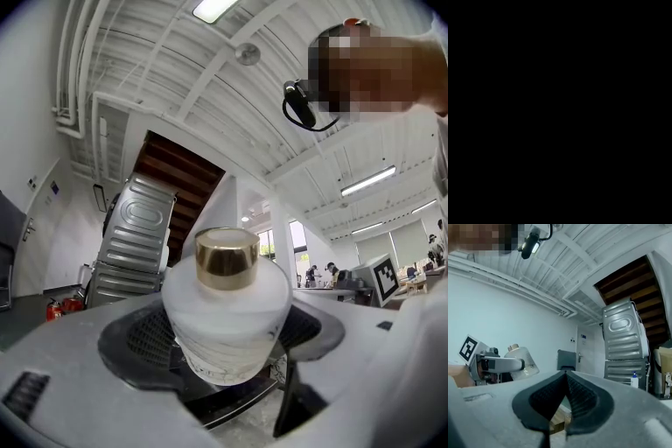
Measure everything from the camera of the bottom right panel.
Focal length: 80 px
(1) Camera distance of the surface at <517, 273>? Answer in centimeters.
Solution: approximately 158.0 centimeters
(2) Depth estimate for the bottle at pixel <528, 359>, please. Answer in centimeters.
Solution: approximately 19.3 centimeters
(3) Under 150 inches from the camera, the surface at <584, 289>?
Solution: yes
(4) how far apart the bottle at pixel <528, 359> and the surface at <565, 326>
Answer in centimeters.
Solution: approximately 247.1 centimeters
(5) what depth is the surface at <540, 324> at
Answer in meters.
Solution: approximately 2.159 meters
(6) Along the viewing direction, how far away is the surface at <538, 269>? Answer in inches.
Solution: approximately 59.0 inches
